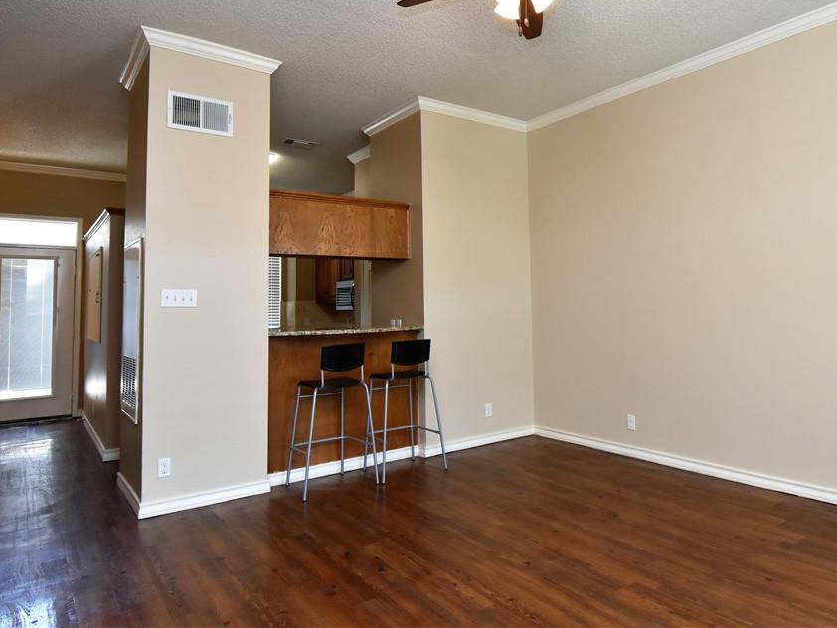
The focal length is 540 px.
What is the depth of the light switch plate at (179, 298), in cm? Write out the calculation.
Edges: (160, 298), (197, 298)
Physical span ≈ 24.4 cm
Span in the image = 197 - 160 = 37 px
Distance = focal length × physical span / span in the image = 540 × 24.4 / 37 = 356.1 cm
